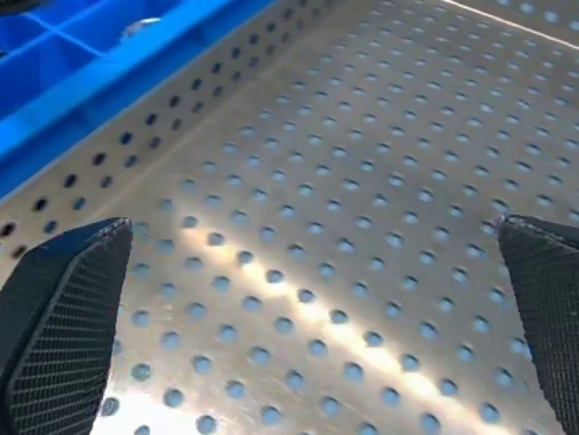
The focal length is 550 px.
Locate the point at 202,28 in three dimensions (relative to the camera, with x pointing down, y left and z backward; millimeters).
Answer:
(-94, 43, -262)

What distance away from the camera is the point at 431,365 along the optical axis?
0.228 metres

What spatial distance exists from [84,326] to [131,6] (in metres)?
0.263

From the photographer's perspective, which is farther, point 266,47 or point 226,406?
point 266,47

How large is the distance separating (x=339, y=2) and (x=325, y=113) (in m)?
0.103

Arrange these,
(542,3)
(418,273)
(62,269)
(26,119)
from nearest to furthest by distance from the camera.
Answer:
(62,269) → (26,119) → (418,273) → (542,3)

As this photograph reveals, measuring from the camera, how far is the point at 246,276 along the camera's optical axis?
24.5 centimetres

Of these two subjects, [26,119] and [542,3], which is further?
[542,3]

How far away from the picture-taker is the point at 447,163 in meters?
0.294

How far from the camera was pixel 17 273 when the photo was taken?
73mm

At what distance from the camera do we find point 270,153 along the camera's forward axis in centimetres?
28.8

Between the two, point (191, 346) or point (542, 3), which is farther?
point (542, 3)

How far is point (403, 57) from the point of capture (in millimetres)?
341

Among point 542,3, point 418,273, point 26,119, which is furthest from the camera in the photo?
point 542,3

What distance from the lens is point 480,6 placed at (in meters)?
0.365

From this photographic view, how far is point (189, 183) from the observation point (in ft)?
0.893

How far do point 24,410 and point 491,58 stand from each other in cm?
34.6

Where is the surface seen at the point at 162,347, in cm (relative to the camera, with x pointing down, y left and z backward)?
(5.2, 5.1, -22.2)

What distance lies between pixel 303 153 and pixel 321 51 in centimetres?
8.7

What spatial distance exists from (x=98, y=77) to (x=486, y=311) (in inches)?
7.60

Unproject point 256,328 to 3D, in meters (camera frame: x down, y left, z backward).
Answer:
(0.046, 0.014, -0.231)

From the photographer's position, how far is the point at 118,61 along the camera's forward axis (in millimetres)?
226
